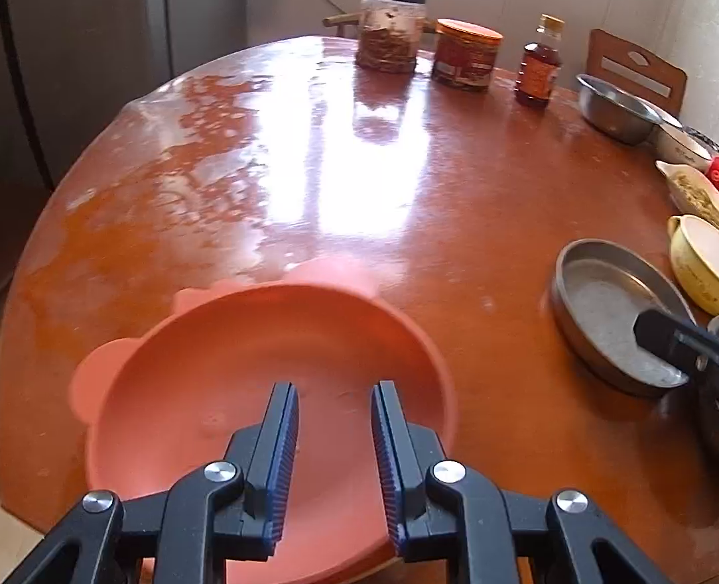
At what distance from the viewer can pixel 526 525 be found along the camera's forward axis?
67 mm

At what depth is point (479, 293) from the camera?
26.5 centimetres

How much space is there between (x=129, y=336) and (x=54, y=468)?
9.0cm

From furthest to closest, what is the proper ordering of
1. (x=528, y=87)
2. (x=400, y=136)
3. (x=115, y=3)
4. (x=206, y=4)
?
(x=206, y=4) > (x=115, y=3) > (x=528, y=87) > (x=400, y=136)

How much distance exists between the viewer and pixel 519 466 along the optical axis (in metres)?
0.187

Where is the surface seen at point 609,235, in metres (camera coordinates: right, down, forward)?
(0.243, -0.054, 0.339)

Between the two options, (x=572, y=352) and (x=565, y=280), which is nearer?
(x=572, y=352)

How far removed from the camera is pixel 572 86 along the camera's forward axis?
125.3 cm

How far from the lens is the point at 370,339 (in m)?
0.190

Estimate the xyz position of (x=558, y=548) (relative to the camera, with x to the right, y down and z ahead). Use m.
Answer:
(0.038, 0.048, 0.058)

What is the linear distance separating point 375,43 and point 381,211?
37.6 centimetres

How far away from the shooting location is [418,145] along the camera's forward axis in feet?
1.293

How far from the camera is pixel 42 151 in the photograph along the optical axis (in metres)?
0.877

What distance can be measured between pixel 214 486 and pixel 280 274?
189 millimetres

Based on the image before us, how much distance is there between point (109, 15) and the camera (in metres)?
0.608

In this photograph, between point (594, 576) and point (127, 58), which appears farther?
point (127, 58)

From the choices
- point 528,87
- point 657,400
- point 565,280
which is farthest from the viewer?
point 528,87

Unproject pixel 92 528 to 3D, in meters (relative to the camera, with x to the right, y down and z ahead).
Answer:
(-0.049, 0.045, 0.055)

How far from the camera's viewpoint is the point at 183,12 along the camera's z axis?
747 millimetres

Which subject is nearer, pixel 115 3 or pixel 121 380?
pixel 121 380

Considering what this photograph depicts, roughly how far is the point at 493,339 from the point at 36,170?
1337mm

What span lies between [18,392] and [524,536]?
24.9 centimetres

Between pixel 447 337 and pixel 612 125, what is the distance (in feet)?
1.767
